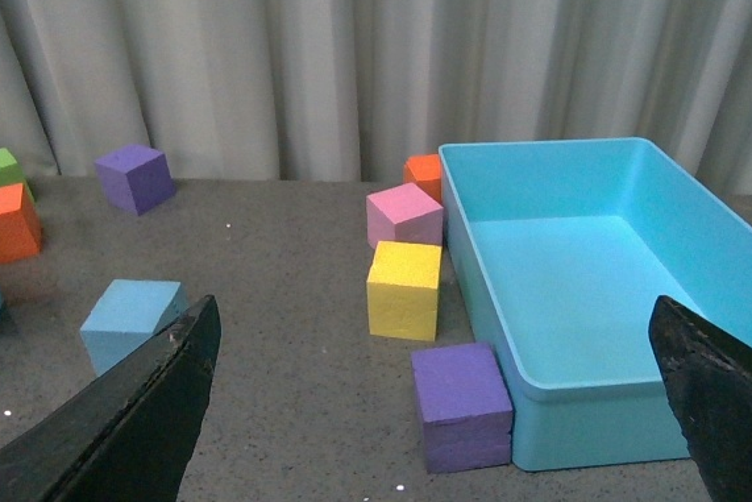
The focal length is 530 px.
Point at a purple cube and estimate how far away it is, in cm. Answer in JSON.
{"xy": [133, 173], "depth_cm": 62.9}
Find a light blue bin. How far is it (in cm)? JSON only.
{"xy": [569, 232], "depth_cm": 60.4}
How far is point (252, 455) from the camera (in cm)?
37.4
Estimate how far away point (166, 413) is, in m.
0.079
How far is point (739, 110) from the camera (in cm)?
67.4
